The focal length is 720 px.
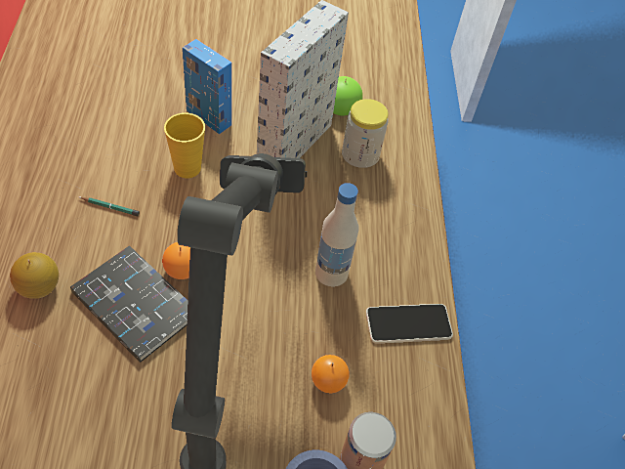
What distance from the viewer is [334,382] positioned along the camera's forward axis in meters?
1.13

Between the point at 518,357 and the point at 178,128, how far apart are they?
129.5cm

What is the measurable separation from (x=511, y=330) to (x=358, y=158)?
1021 millimetres

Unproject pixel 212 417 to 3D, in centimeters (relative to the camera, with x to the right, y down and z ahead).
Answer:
(-12.5, 22.8, 89.1)

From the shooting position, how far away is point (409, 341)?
4.047 feet

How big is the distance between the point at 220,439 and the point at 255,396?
3.51 inches

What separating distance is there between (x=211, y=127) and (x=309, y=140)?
0.684ft

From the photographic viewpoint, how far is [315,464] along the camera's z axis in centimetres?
107.3

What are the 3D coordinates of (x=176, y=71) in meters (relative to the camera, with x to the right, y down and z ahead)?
(-0.304, -0.362, 1.590)

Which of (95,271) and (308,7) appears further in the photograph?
(308,7)

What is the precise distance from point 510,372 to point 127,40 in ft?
4.58

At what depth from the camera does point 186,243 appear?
2.378 ft

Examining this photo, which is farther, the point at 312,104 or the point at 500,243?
the point at 500,243

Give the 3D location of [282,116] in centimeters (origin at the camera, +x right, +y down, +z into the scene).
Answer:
(-5.4, -21.2, 129.6)

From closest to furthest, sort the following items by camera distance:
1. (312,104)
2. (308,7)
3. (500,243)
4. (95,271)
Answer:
(95,271), (312,104), (308,7), (500,243)

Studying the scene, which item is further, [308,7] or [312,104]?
[308,7]

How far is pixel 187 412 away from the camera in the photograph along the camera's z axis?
89.2 centimetres

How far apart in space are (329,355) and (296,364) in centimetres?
6.8

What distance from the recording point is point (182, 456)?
3.431 feet

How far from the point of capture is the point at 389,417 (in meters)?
1.15

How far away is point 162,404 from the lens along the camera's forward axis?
44.38 inches

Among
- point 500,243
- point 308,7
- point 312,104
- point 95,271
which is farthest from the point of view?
point 500,243

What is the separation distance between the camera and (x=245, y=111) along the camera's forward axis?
153.4 centimetres
